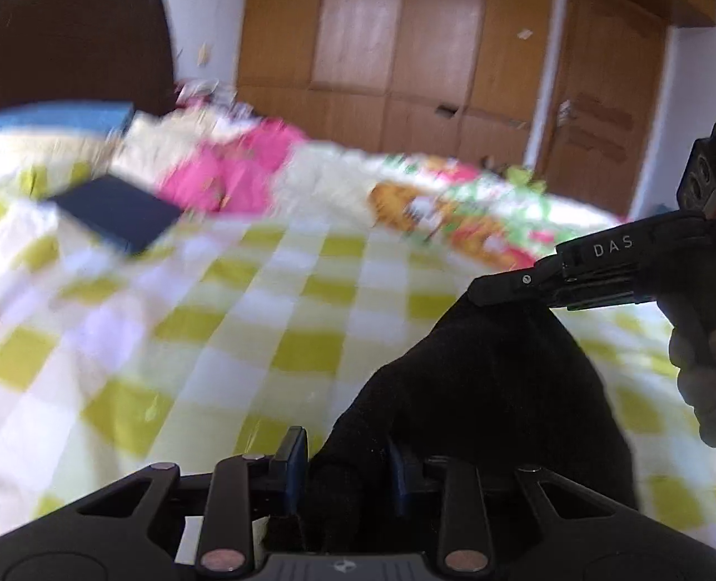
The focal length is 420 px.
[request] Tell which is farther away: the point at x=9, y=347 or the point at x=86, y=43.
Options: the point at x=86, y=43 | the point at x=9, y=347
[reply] the point at x=86, y=43
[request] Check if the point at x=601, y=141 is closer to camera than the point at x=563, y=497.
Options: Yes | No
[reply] No
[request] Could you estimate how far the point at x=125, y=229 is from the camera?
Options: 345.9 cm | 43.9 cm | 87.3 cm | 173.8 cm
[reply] 43.9 cm
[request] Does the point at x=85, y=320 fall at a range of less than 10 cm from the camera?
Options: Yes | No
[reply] No
